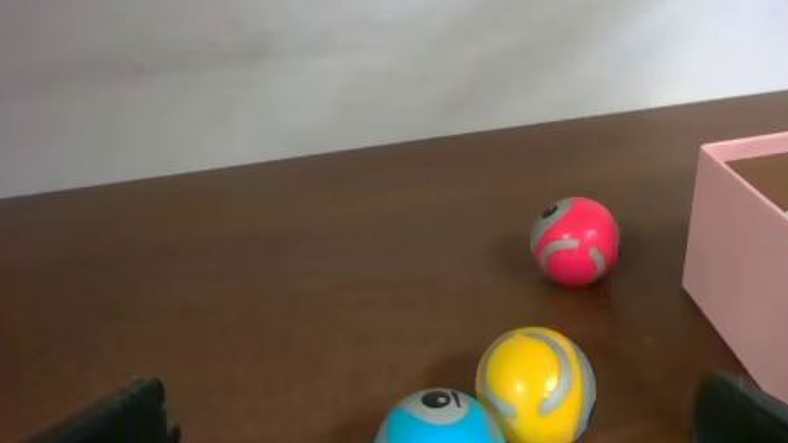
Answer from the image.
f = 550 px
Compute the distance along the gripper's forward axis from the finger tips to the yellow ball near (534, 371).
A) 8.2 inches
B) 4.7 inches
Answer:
B
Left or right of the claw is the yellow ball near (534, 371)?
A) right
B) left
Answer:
A
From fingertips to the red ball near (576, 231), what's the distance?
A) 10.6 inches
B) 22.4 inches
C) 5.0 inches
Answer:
A
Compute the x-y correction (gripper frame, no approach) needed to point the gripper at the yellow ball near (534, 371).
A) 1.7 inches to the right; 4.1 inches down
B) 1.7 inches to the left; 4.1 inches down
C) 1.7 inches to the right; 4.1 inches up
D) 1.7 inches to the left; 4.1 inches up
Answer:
A
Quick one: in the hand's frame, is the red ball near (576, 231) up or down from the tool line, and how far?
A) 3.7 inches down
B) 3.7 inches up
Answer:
A
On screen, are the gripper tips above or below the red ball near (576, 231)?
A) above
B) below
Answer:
B
